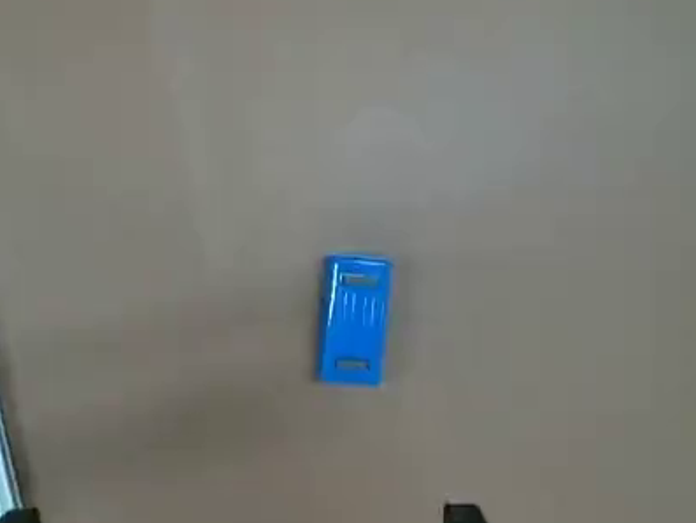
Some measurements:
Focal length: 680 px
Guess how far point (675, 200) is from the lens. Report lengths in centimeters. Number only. 61.7
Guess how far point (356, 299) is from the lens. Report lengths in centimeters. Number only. 56.5
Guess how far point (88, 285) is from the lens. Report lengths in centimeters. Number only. 58.6
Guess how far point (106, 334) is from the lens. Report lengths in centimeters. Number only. 59.0
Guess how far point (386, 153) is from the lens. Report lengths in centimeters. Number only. 59.6
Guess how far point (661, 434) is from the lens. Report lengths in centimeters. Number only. 63.3
